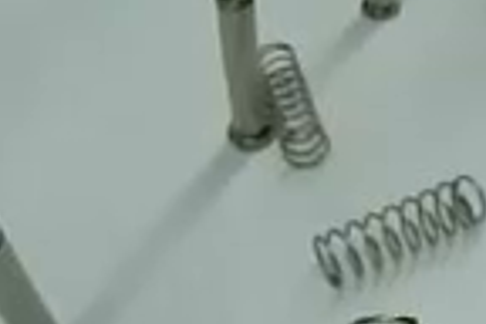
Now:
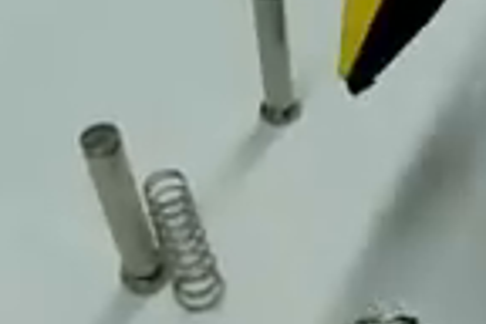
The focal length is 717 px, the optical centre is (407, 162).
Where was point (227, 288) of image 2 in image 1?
[331, 149]
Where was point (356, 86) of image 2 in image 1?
moved
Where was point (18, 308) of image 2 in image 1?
[124, 159]
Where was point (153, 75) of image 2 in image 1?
out of view
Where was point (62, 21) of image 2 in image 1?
out of view
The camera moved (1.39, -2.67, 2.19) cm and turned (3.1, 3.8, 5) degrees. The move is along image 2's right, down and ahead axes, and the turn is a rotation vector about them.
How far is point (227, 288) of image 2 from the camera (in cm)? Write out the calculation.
Same point in image 1: (331, 149)
Lens distortion: too large to triangulate
Depth by eye ≈ 21.5 cm
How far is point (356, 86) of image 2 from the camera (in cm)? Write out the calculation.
Same point in image 1: it moved, so can't triangulate
Depth by eye ≈ 17.5 cm
